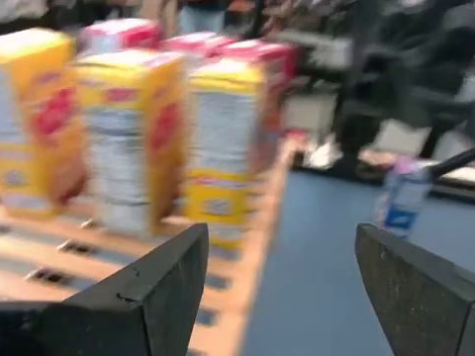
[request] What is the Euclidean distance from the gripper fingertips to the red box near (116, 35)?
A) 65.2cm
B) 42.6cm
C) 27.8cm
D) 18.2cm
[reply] C) 27.8cm
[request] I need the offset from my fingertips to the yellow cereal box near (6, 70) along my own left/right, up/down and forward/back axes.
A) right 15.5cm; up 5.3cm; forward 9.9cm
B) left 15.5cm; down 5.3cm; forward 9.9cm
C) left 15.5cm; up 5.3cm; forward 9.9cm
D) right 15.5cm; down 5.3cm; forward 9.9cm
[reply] C) left 15.5cm; up 5.3cm; forward 9.9cm
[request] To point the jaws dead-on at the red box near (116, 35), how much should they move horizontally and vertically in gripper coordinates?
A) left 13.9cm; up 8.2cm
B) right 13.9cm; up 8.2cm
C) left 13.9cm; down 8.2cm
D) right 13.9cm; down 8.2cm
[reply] A) left 13.9cm; up 8.2cm
